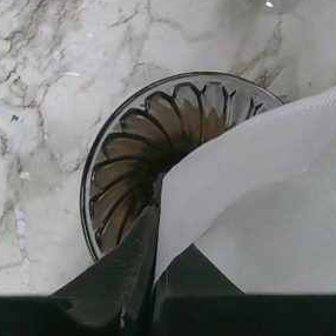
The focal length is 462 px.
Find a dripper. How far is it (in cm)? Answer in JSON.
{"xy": [145, 147], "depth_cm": 21.8}
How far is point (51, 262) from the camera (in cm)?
37.5
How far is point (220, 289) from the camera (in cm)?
8.1
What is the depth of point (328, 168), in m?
0.154
